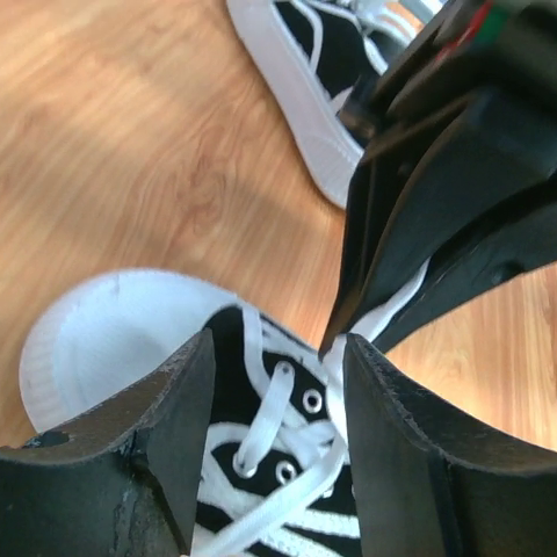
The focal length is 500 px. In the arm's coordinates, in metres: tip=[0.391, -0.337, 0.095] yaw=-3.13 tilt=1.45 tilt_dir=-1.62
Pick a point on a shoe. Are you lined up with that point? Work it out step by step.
Shoe: pixel (320, 43)
Where the gripper would land if lowered straight down: (181, 415)
Gap right in the image: about 0.047 m
Gap up in the image: about 0.229 m
Image right, in the arm's axes = (cos(yaw), sin(yaw)) = (cos(-3.13), sin(-3.13)) = (-1.000, -0.012)
Image up, in the arm's axes = (-sin(yaw), cos(yaw)) = (0.012, -1.000)
Move = gap right * image right + gap up * image up = 0.047 * (-1.000, -0.012) + 0.229 * (0.012, -1.000) = (-0.044, -0.230) m
Goal = tip + move = (0.391, -0.337) + (-0.044, -0.230) = (0.347, -0.567) m
Distance to move = sqrt((-0.044)^2 + (-0.230)^2) = 0.234 m
Lined up (within 0.02 m)? 0.234 >= 0.02, so no
